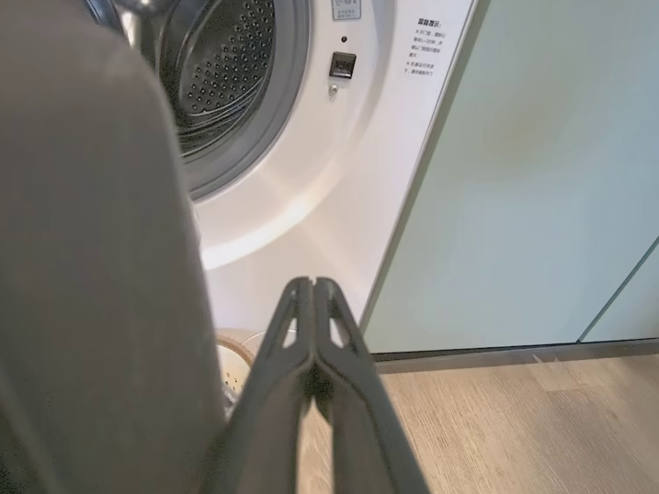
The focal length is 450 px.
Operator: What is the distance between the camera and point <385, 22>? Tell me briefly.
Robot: Estimated at 37.0 cm.
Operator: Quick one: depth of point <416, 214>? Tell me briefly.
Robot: Looks like 51.2 cm.
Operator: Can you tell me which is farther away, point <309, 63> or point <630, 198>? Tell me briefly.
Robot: point <630, 198>
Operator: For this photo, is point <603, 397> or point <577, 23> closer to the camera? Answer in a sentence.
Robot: It looks like point <577, 23> is nearer.
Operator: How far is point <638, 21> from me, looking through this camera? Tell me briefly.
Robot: 41.4 cm from the camera.
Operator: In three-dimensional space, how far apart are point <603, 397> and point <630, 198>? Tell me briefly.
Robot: Somewhere around 42.8 cm.
